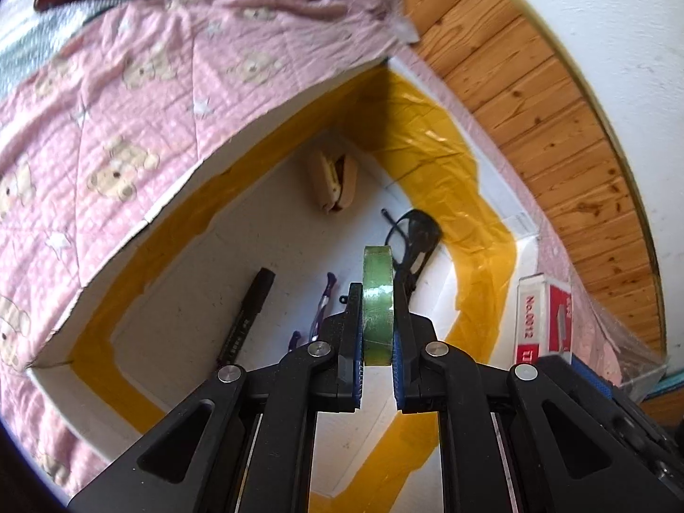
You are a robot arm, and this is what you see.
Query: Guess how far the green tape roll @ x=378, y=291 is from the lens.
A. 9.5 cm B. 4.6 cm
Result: A
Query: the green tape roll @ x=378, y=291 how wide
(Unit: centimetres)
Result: 1.0 cm
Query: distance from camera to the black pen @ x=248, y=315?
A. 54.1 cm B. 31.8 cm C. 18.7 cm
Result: C
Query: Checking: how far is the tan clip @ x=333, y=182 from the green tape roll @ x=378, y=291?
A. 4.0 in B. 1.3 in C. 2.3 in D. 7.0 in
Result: D
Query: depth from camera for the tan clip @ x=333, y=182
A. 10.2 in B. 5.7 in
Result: A
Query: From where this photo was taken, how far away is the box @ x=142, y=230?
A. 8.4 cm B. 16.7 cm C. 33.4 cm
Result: A
